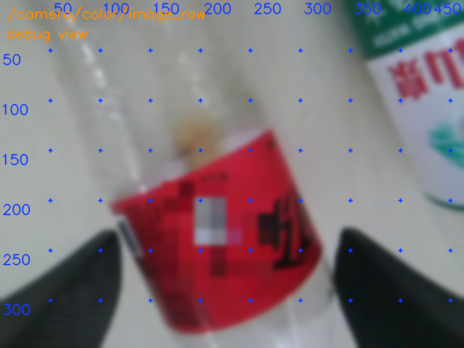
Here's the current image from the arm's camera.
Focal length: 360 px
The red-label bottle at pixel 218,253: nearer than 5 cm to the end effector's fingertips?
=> yes
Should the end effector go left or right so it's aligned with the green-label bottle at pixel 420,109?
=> right
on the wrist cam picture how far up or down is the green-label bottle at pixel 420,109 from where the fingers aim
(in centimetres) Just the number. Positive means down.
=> -4.8
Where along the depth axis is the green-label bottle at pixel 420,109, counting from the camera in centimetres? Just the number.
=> 10.7
